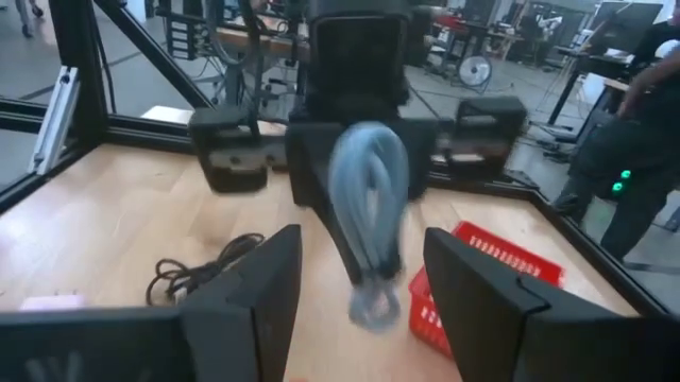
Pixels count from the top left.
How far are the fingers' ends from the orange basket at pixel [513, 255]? 33 centimetres
